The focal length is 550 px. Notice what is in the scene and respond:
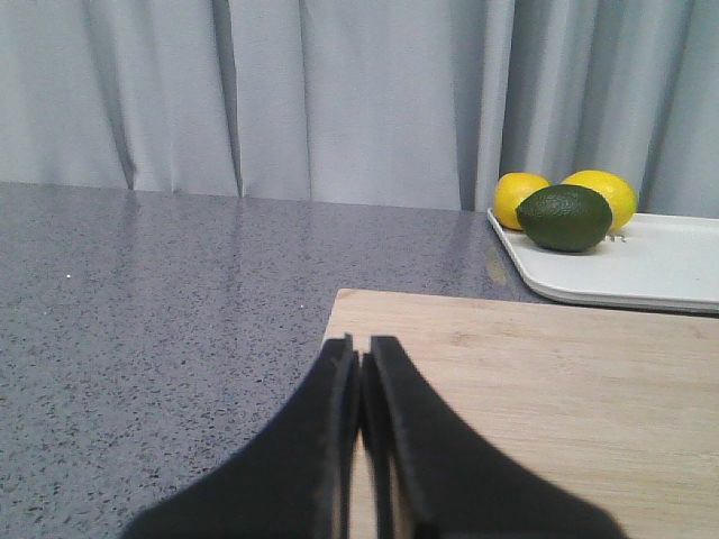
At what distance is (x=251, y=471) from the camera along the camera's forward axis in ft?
0.23

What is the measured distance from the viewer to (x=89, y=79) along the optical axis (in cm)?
64.8

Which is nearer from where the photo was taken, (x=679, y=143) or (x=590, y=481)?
(x=590, y=481)

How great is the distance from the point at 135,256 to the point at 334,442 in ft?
1.47

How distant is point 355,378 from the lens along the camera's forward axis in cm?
11.3

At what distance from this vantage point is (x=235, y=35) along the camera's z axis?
2.051ft

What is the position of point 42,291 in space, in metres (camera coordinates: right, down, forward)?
(-0.231, 0.034, 0.404)

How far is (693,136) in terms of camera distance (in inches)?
26.81

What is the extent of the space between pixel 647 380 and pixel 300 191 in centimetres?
47.8

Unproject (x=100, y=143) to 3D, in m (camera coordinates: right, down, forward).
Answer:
(-0.316, -0.123, 0.675)

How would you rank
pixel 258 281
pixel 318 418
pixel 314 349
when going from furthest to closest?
1. pixel 258 281
2. pixel 314 349
3. pixel 318 418

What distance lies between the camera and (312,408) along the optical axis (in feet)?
0.29

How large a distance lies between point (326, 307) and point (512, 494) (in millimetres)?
338

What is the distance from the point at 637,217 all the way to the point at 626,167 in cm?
6.7

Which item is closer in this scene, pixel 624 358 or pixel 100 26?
pixel 624 358

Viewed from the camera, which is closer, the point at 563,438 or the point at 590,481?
the point at 590,481

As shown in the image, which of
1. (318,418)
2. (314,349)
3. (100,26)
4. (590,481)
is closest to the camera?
(318,418)

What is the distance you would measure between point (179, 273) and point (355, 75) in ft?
1.07

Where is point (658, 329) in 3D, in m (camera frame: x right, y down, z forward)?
(0.191, 0.055, 0.356)

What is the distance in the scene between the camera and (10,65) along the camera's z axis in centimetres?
64.5

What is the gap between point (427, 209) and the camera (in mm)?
690

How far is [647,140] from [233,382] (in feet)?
1.98

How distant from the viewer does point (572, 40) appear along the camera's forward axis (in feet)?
2.13
